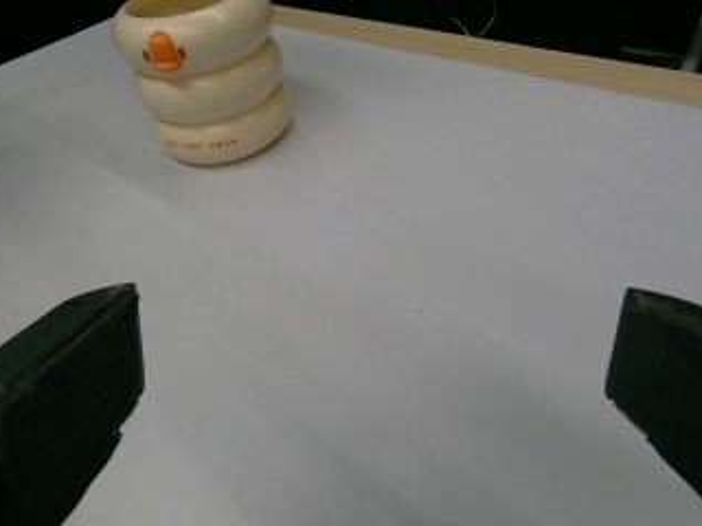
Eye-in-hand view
**For the spot at pixel x=562, y=150 and the spot at pixel x=593, y=450, which is farther from the camera?**
spot at pixel x=562, y=150

**which one is more distant the spot at pixel x=23, y=73 or the spot at pixel x=385, y=193**
spot at pixel x=23, y=73

**Quick one: the spot at pixel x=198, y=193 or the spot at pixel x=172, y=277, which is farther out from the camera?**
spot at pixel x=198, y=193

